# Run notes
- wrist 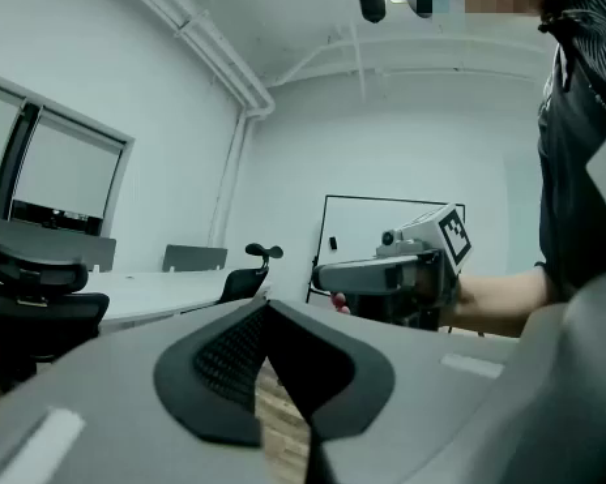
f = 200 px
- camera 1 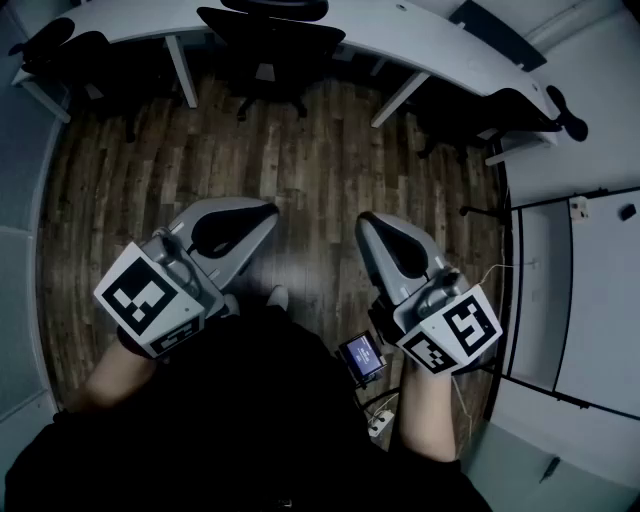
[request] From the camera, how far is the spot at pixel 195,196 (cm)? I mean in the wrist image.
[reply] 174.4
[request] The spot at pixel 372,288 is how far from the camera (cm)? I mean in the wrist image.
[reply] 18.1
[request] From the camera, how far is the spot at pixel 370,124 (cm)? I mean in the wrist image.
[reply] 195.1
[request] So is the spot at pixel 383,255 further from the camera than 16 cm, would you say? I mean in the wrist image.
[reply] yep
